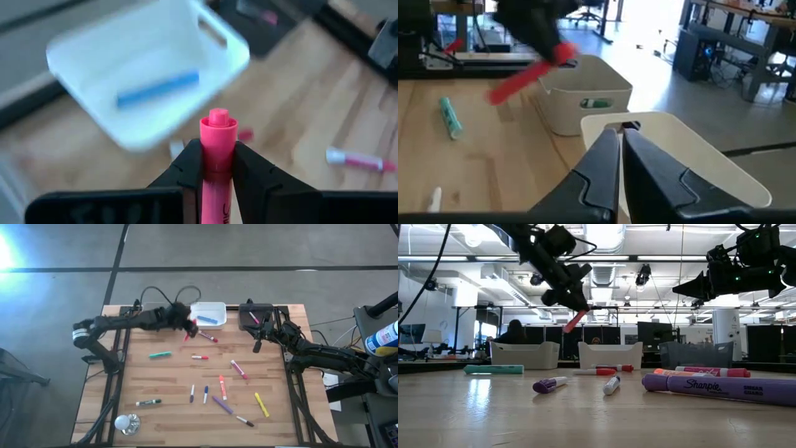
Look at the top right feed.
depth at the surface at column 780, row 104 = 3189 mm.
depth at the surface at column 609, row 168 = 77 mm.
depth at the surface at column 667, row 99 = 2876 mm.
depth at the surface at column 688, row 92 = 3147 mm.
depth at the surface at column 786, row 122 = 2769 mm.
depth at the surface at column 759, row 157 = 2174 mm.
